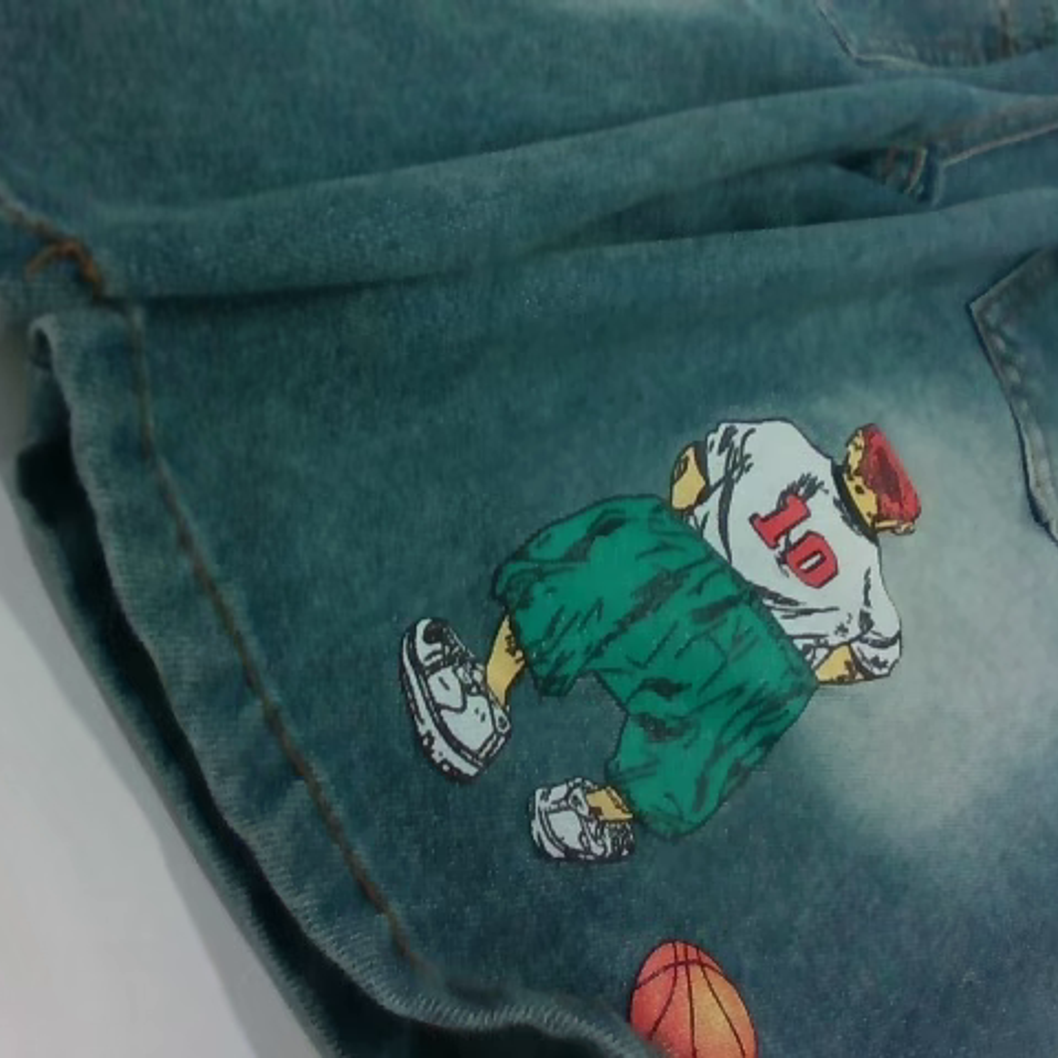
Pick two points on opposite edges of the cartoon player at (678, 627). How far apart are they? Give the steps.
Actual size ≈ 5.6 cm
Edges: (590, 508), (769, 749)
Apparent size = √((769 − 590)² + (749 − 508)²) = 300 px
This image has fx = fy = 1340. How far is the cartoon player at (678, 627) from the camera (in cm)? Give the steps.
Distance from the camera = focal length × actual size / apparent size = 1340 × 5.6 / 300 = 25.0 cm
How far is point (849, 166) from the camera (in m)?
0.307
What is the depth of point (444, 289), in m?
0.220
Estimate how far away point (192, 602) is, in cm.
18.4
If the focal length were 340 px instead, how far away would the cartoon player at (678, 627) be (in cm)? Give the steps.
Distance from the camera = focal length × actual size / apparent size = 340 × 5.6 / 300 = 6.3 cm
